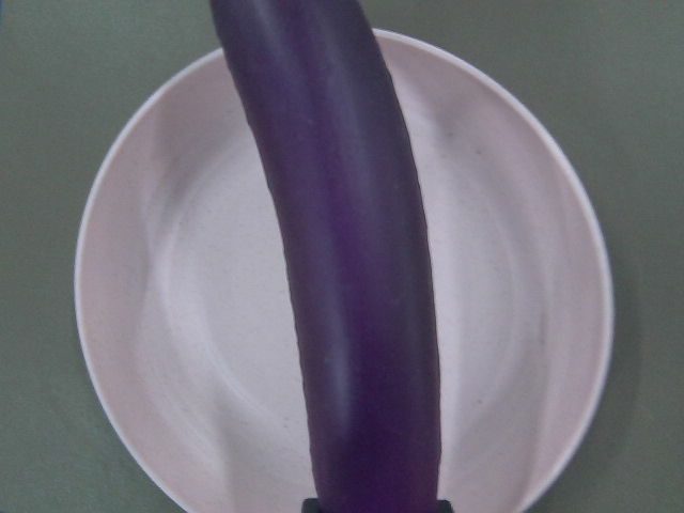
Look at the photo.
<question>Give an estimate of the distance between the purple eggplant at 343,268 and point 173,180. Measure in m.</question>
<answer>About 0.150 m</answer>
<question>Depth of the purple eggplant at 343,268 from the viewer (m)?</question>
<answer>About 0.094 m</answer>
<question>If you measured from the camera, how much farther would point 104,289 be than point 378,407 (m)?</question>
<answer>About 0.122 m</answer>
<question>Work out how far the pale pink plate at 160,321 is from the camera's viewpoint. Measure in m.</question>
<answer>About 0.224 m</answer>
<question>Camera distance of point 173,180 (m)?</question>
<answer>About 0.219 m</answer>
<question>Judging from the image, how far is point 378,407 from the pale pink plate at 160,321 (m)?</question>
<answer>About 0.155 m</answer>
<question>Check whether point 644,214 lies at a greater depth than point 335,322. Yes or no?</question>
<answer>Yes</answer>
